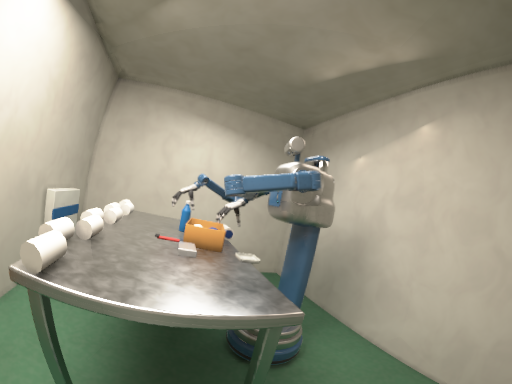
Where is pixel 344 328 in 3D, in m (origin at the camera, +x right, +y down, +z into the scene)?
(0.946, 1.460, 1.828)

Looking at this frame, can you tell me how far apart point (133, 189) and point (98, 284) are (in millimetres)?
2667

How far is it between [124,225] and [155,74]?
233.7cm

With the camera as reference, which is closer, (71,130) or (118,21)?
(118,21)

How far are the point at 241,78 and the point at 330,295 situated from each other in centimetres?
285.7

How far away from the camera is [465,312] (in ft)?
2.739

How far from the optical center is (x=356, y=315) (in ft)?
5.978

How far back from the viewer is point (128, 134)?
2.662m

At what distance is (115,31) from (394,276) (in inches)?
146.12

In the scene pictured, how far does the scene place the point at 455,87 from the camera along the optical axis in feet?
3.814

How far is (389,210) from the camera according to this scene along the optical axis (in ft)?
5.944

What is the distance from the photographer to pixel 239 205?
149.7cm

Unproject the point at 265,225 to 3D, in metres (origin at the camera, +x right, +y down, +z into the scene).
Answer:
(0.155, 0.548, 3.470)

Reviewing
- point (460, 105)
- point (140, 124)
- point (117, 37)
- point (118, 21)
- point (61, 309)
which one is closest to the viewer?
point (61, 309)

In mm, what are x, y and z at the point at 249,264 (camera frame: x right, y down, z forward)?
(-32, 357, 1012)

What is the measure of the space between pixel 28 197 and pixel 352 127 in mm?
3663

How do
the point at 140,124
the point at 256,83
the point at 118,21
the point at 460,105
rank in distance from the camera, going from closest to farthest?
the point at 460,105 → the point at 118,21 → the point at 256,83 → the point at 140,124

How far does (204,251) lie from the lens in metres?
1.070

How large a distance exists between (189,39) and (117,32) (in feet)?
2.797

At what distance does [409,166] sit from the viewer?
1.662 metres

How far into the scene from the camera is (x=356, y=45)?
1.370m

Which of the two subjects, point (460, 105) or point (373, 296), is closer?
point (460, 105)

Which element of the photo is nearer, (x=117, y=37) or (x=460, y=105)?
(x=460, y=105)
